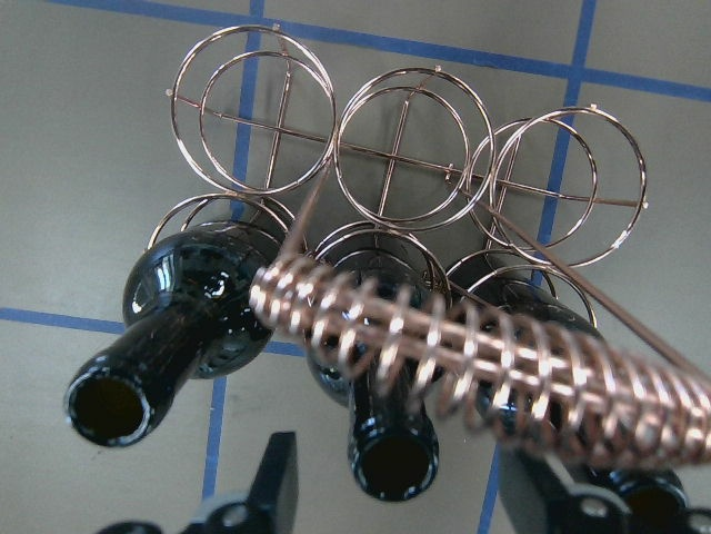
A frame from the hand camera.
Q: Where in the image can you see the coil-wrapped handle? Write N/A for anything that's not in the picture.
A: (x=500, y=367)
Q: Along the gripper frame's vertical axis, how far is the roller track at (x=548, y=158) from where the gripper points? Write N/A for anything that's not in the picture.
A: N/A
